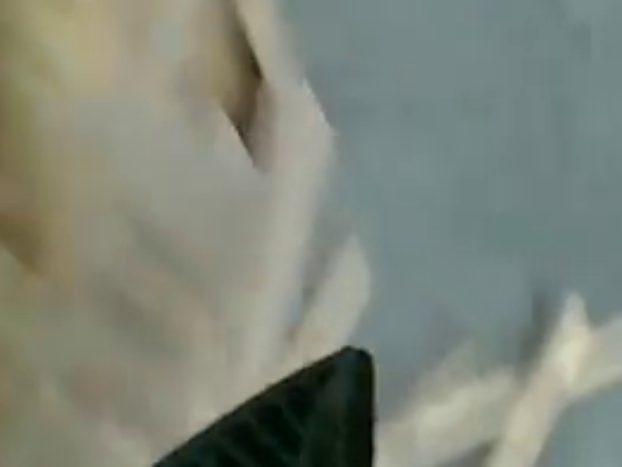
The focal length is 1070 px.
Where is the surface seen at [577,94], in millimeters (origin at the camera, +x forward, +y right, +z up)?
(315, 80, 42)

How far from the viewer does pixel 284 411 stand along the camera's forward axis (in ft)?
0.377

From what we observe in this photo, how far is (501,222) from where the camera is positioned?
307mm

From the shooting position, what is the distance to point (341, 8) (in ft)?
1.101

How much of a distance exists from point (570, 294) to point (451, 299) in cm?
3.4

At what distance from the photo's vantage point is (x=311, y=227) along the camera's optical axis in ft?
1.032

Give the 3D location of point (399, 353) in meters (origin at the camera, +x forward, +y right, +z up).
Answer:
(0.299, 0.024, -0.033)

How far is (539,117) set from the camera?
12.39 inches

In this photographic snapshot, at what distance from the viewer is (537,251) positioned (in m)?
0.302

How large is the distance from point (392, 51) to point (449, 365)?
0.099 metres

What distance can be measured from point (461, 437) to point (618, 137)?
0.325 feet

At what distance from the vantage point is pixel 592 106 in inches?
12.33

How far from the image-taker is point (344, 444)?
11.7 cm

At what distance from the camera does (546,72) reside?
12.55 inches

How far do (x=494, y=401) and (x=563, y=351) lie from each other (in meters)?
0.024

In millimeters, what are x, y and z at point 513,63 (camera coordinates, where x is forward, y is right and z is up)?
(321, 62, 52)
